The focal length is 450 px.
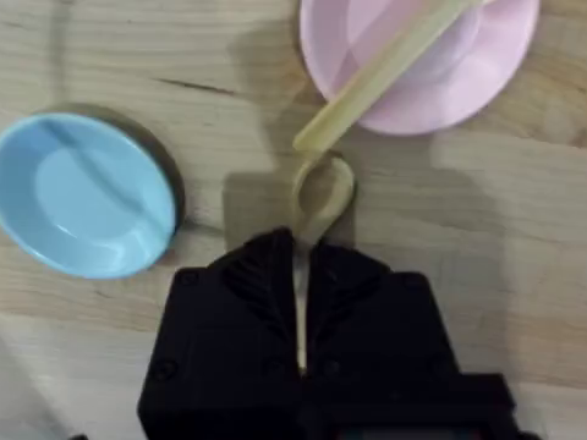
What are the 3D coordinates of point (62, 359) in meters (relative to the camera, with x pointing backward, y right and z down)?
(-0.254, -0.130, 0.079)

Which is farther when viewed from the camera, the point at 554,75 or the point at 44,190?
the point at 44,190

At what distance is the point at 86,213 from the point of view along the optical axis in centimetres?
19.9

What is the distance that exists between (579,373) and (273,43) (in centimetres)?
23.9

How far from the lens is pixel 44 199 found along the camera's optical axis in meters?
0.196

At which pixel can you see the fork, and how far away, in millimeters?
(389, 69), 149 millimeters

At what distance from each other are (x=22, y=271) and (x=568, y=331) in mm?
279

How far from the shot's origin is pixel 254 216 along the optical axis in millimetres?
202

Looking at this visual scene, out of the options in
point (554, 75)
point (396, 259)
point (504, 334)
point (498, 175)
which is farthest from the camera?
point (504, 334)

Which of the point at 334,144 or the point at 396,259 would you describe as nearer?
the point at 334,144

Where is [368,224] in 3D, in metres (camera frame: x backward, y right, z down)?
(-0.202, 0.034, 0.002)

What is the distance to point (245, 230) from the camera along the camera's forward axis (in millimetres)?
206

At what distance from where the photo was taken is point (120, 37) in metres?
0.164

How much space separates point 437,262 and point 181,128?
0.131 metres

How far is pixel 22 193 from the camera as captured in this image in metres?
0.191

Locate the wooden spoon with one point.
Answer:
[314, 226]

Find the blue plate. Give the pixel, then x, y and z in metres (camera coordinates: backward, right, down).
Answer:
(81, 196), at (-0.195, -0.092, -0.010)

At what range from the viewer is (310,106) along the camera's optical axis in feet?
0.576

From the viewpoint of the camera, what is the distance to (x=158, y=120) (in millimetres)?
180

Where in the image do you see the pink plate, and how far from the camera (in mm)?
[476,73], 159 mm

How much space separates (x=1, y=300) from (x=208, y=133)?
14.8 centimetres
